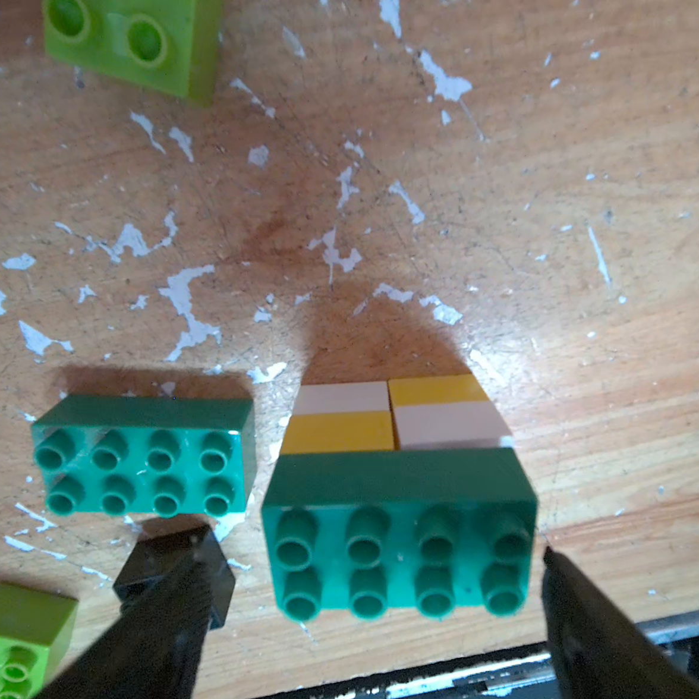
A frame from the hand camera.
**If the robot picked up the lime brick seen at x=8, y=642, would it need to carry it left or right to reach the black brick seen at x=162, y=556?
a. right b. left**
a

**If you use the black brick seen at x=162, y=556 as a reference, is the long dark green body brick seen at x=400, y=544 on the left or the right in the photo?
a. right b. left**
a

**Quick one: is the long dark green body brick seen at x=400, y=544 closer to the lens than the lime brick seen at x=8, y=642, or farther?
a. closer b. farther**
a

**Suppose the black brick seen at x=162, y=556 doesn't move. Would the long dark green body brick seen at x=400, y=544 have to travel farther from the camera or closer to the camera to reach it?
a. closer b. farther**
b

